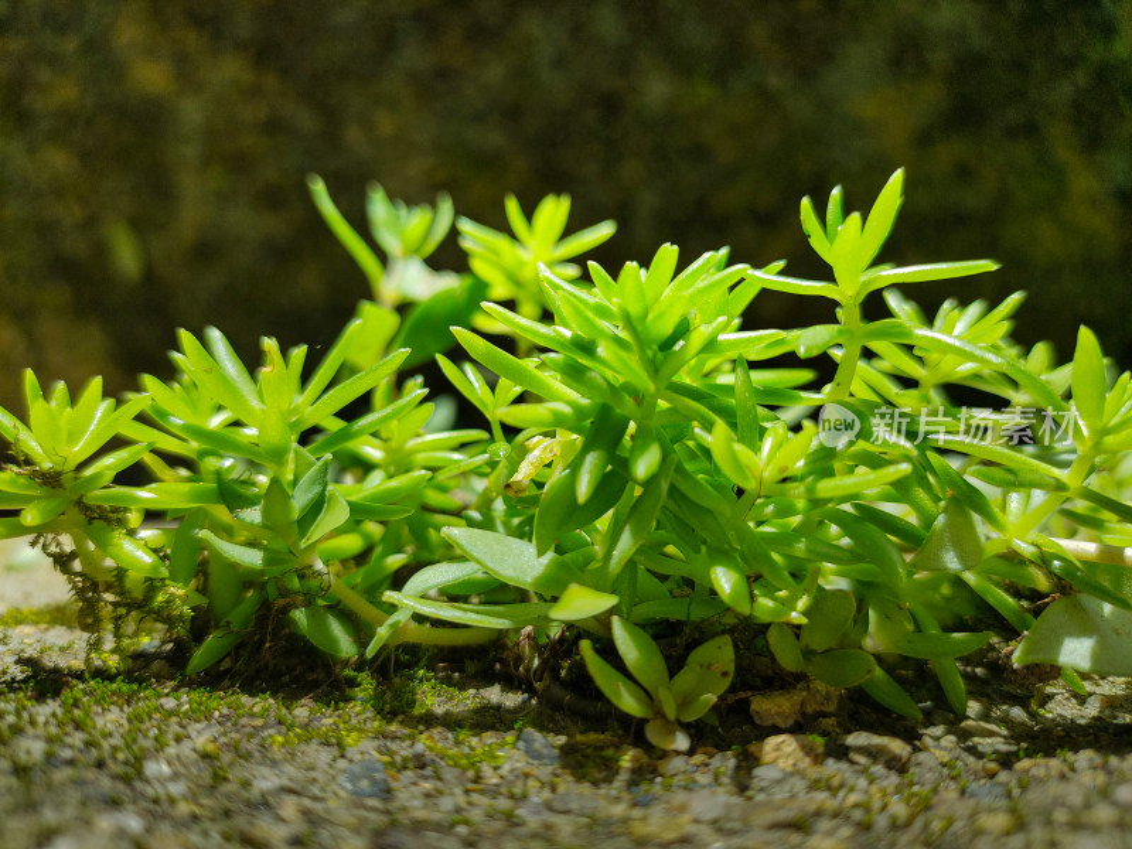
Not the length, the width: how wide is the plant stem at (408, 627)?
0.3 centimetres

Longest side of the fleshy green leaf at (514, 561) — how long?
2.0 centimetres

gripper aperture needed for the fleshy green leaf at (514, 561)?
0.6 centimetres

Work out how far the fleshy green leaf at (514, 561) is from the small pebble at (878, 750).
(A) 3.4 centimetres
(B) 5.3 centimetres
B

